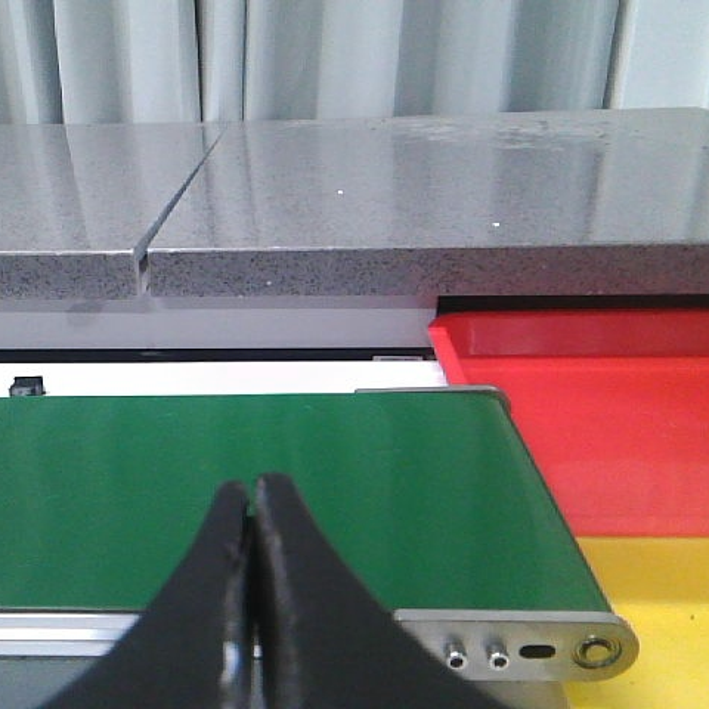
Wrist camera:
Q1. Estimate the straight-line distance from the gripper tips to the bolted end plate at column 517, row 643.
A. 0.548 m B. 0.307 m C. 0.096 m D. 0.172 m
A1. D

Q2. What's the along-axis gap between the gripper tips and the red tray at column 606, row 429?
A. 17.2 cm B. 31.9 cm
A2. B

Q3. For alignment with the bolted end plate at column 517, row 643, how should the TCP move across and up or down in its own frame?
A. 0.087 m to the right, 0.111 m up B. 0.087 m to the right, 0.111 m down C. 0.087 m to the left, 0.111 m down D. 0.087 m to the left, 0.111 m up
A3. B

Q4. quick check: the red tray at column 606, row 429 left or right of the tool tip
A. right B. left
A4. A

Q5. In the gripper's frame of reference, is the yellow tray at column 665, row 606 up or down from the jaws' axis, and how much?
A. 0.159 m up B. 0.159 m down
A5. B

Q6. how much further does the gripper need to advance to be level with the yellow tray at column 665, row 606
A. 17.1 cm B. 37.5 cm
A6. A

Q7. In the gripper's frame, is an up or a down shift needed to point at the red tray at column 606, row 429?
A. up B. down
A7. B

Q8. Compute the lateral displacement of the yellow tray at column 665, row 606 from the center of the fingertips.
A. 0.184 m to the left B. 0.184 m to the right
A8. B

